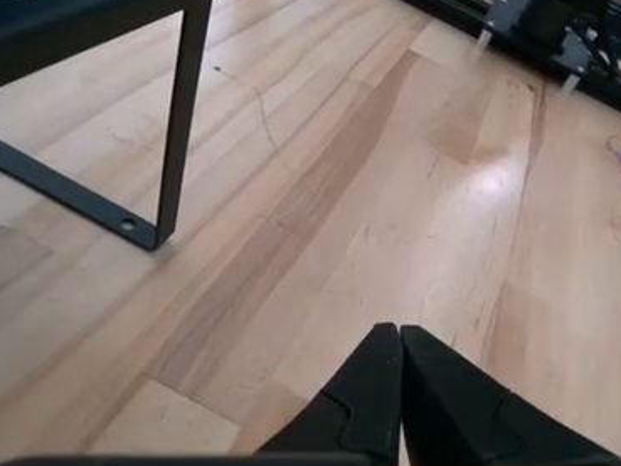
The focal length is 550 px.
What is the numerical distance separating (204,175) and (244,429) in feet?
0.499

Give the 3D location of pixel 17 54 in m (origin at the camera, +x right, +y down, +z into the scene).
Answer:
(-0.063, -0.038, 0.124)

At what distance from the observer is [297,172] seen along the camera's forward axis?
0.341 metres

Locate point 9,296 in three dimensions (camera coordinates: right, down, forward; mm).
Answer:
(-122, 26, 229)

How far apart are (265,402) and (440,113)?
0.311 m

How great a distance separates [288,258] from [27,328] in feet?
0.402

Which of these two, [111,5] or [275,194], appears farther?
[275,194]

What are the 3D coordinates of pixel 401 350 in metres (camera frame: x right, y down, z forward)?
(0.015, 0.020, 0.089)

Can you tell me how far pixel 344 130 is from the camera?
0.390 m

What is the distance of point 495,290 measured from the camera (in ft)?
1.034

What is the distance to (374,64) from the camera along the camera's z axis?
480 mm

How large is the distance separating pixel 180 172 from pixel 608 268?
11.68 inches

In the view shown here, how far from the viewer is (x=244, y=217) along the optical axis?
30.0 cm

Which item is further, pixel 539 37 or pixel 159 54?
pixel 539 37

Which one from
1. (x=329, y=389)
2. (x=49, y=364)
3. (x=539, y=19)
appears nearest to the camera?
(x=329, y=389)

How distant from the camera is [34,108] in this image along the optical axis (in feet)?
1.031

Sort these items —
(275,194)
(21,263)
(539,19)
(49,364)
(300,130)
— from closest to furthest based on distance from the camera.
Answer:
(49,364)
(21,263)
(275,194)
(300,130)
(539,19)

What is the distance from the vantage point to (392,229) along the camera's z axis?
32.8 centimetres

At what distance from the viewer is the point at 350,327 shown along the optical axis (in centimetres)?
26.5

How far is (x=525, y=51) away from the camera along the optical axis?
58.8 cm

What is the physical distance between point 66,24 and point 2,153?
0.584 feet

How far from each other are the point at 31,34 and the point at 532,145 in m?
0.423

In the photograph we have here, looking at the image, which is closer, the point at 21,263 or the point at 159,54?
the point at 21,263
